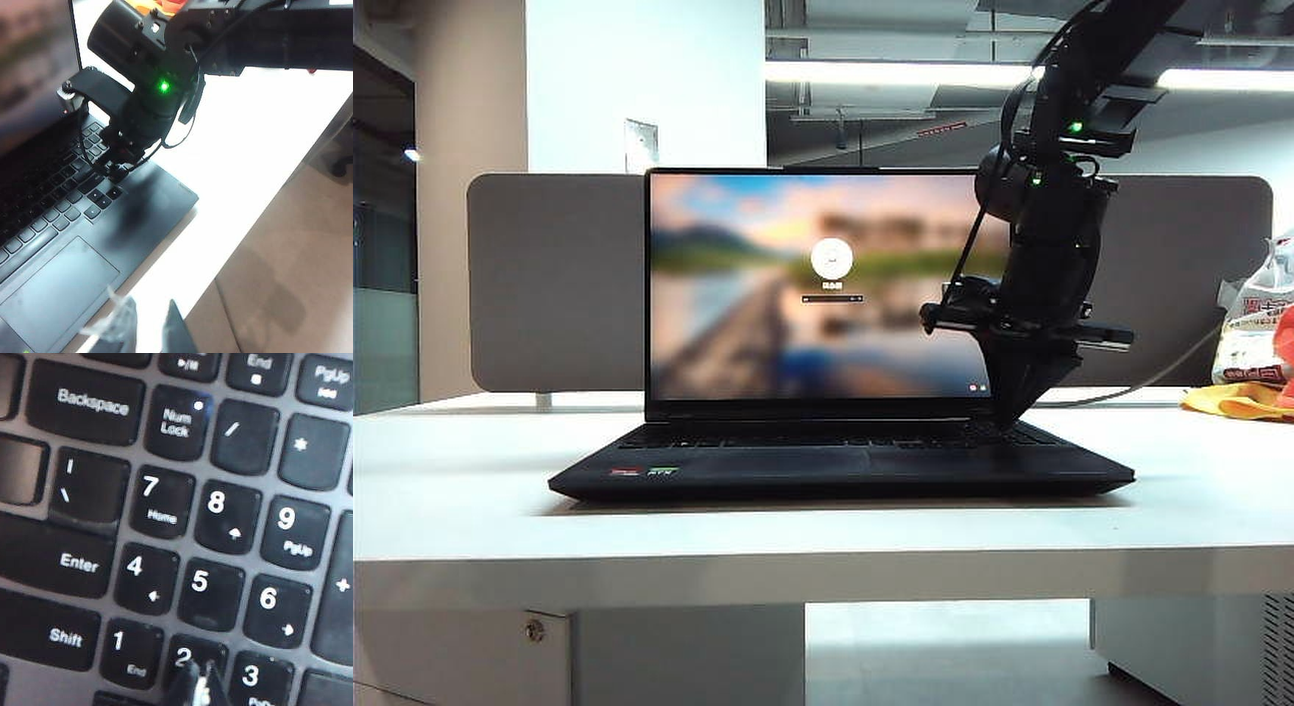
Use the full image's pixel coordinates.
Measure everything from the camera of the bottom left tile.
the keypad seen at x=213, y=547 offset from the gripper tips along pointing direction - 2.1 centimeters
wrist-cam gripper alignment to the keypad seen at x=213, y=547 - right by 0.3 centimeters, up by 1.4 centimeters
